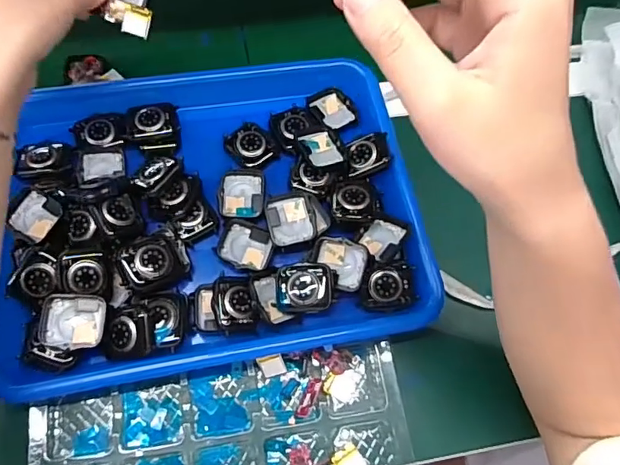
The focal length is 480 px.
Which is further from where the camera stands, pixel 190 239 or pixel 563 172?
pixel 190 239

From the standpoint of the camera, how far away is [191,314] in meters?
0.350

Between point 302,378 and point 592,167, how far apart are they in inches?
13.28

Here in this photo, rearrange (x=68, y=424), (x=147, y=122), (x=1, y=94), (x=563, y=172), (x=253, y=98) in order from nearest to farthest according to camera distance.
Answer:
(x=563, y=172) < (x=1, y=94) < (x=68, y=424) < (x=147, y=122) < (x=253, y=98)

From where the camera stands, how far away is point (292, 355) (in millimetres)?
358

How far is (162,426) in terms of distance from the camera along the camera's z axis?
340 millimetres

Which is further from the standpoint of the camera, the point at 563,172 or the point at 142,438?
the point at 142,438

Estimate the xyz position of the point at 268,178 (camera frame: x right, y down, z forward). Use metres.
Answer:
(-0.035, -0.045, 0.399)

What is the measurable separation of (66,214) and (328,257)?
0.197 metres

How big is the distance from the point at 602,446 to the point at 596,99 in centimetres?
32.7

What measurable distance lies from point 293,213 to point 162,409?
0.176m

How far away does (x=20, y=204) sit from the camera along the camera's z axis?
0.350 meters

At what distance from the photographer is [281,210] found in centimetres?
38.1

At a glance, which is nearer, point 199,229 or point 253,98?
point 199,229

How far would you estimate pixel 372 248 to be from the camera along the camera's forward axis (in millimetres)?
379

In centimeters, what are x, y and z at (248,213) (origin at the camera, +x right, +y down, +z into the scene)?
(-4.9, -1.5, 38.5)

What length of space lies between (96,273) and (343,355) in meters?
0.192

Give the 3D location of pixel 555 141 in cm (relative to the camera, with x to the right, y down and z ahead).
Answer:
(9.3, -3.4, 19.0)

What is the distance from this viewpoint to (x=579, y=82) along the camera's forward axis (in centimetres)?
49.0

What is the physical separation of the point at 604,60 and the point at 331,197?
30.2 cm

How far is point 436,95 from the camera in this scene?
17.6cm

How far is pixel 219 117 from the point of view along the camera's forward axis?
426mm

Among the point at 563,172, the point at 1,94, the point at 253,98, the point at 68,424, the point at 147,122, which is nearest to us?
the point at 563,172
